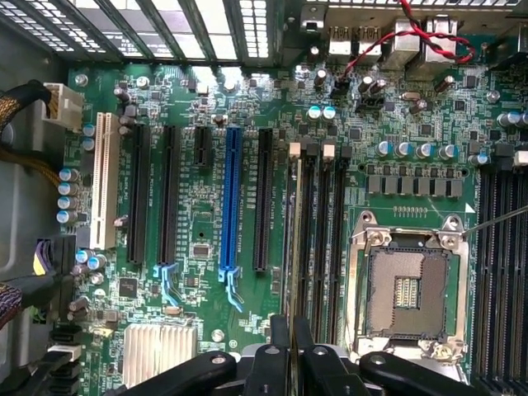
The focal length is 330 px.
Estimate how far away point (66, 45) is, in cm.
19.8
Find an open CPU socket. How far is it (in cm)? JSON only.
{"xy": [408, 293], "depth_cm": 21.1}
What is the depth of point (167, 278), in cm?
20.2
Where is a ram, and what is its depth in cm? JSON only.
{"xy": [291, 247], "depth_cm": 21.2}
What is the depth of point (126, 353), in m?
0.207
